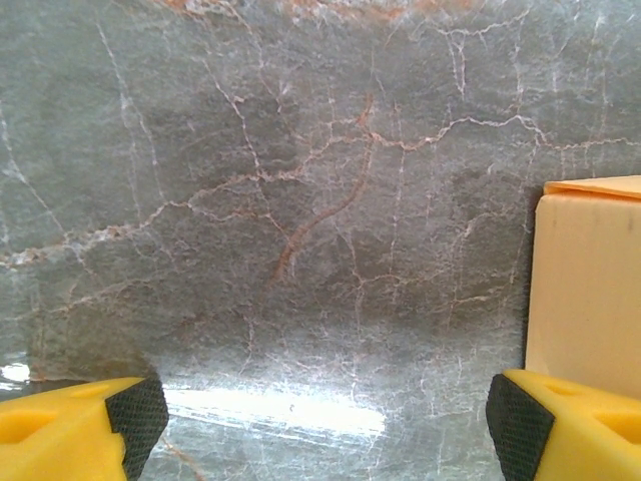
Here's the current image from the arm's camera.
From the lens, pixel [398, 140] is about 9 centimetres away.
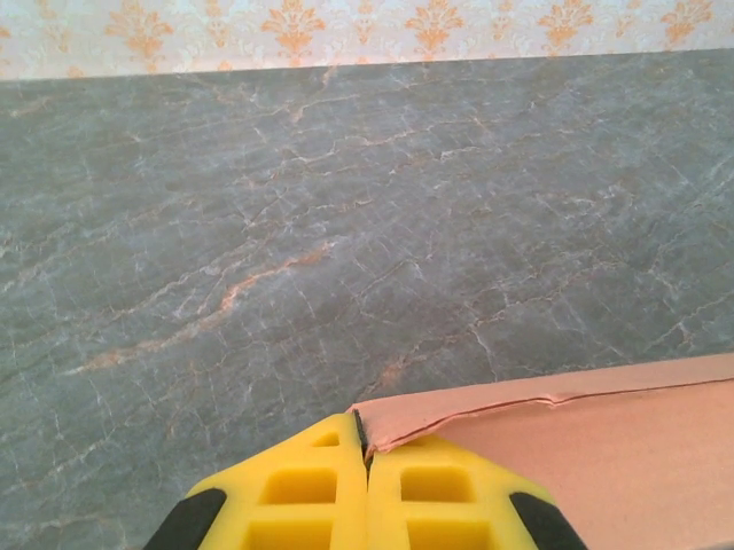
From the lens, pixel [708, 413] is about 14 centimetres away.
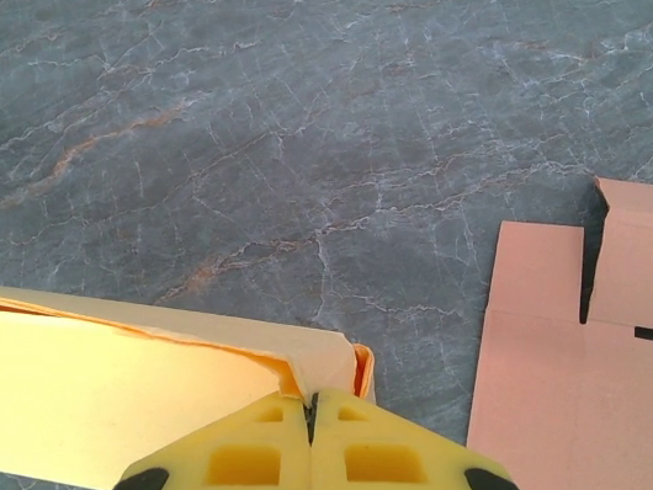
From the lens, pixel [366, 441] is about 7 centimetres away.
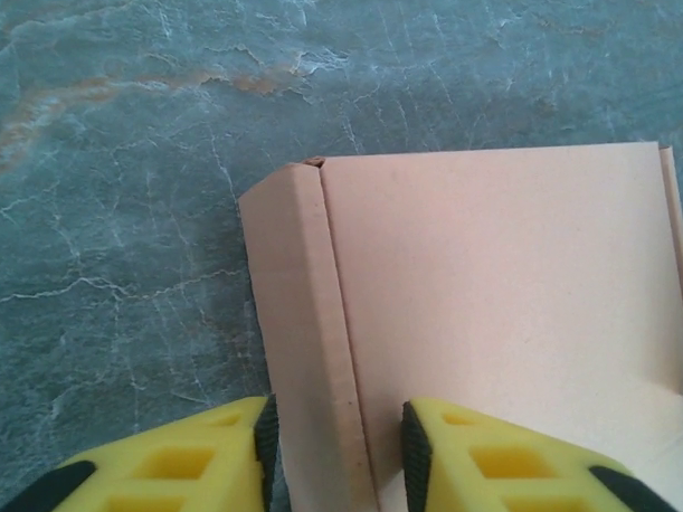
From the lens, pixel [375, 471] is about 9 centimetres away.
